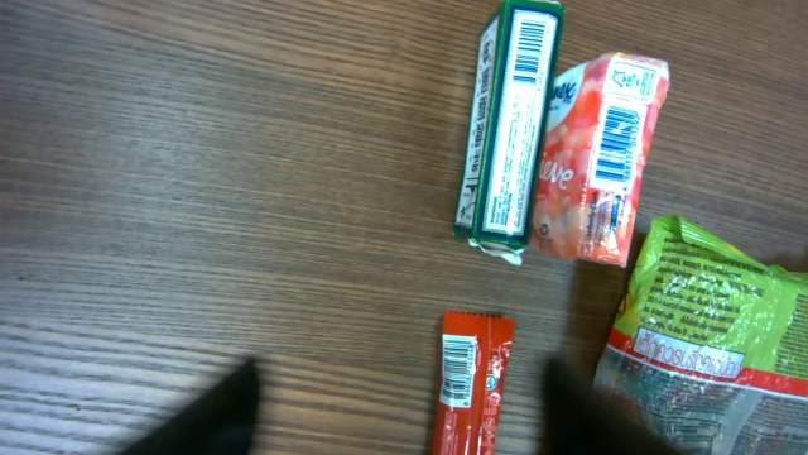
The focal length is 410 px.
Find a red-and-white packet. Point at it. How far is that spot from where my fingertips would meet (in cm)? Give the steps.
Where the fingertips would meet: at (400, 373), depth: about 9.5 cm
Red-and-white packet: at (477, 335), depth: about 19.2 cm
Ahead = object depth - fingertip depth = 19.2 - 9.5 = 9.7 cm
Right of the fingertips: about 3.5 cm
Down from the fingertips: about 1.6 cm
Distance = sqrt(ahead^2 + right^2 + down^2) = sqrt(9.7^2 + 3.5^2 + 1.6^2) = 10.4 cm
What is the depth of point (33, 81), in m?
0.16
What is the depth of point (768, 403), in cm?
18.8
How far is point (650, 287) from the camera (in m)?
0.18
